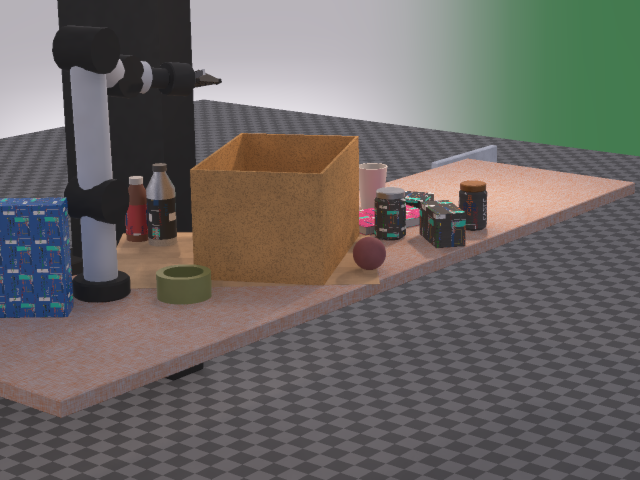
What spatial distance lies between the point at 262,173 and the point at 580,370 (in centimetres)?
191.4

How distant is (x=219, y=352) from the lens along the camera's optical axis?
243.8 centimetres

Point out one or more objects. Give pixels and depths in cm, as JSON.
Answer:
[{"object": "bottle", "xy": [161, 208], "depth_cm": 300.5}]

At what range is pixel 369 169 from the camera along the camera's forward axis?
10.708 ft

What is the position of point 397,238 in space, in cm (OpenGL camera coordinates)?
(16.7, 0.3, -305.0)

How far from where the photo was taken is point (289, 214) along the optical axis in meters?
2.712

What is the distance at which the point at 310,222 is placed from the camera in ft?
8.881

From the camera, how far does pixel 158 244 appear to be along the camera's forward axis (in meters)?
3.026

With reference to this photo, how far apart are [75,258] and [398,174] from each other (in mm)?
2858

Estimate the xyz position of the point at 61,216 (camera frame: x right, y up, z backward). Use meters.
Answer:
(-0.459, 0.042, -2.518)

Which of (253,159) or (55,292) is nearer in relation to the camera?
(55,292)

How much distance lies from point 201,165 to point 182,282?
0.279 m

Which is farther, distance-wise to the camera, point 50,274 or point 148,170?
point 148,170

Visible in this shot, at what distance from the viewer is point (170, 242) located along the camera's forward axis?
3.031 m

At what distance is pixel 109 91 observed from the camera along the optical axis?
2.754 m

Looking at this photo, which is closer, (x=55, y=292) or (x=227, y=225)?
(x=55, y=292)

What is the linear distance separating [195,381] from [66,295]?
173.7cm

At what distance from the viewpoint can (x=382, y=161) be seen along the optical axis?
23.967ft
